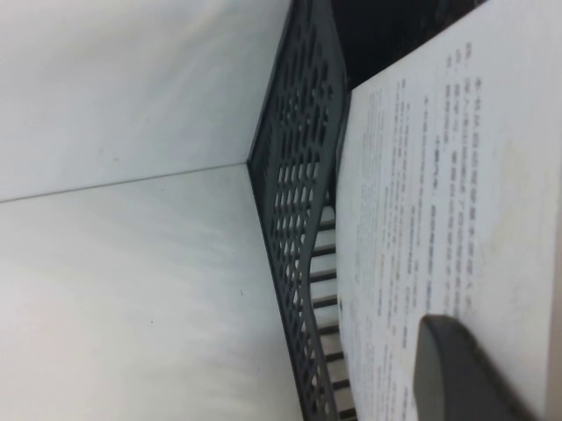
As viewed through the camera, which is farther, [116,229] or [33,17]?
[116,229]

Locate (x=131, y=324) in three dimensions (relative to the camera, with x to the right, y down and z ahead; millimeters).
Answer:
(-132, 97, 480)

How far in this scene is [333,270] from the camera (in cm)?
50.6

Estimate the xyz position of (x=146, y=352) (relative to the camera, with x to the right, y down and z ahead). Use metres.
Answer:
(-0.117, 0.120, 0.473)

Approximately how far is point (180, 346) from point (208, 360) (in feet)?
0.093

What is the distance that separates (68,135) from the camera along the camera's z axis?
0.423 meters

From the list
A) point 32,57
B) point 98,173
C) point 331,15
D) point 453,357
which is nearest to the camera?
point 453,357

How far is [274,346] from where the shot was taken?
19.52 inches

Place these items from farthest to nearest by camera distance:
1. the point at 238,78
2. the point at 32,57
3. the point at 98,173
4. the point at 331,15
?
the point at 98,173
the point at 238,78
the point at 32,57
the point at 331,15

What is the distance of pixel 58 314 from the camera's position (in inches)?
18.55

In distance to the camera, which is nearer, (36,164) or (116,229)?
(36,164)

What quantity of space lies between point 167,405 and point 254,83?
0.933 feet

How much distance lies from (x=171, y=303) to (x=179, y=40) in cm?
24.3

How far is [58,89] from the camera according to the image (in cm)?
36.8

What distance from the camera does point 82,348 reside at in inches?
18.29

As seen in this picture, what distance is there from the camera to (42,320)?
0.467 metres

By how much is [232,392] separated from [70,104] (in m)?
0.276

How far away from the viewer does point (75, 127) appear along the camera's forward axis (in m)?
0.416

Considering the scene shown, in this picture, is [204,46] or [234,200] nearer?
[204,46]

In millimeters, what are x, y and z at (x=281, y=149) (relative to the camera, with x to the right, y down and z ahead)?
(3, -55, 429)

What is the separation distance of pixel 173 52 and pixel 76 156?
0.484 ft

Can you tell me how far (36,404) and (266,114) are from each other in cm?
31.2

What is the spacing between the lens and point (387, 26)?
374 mm
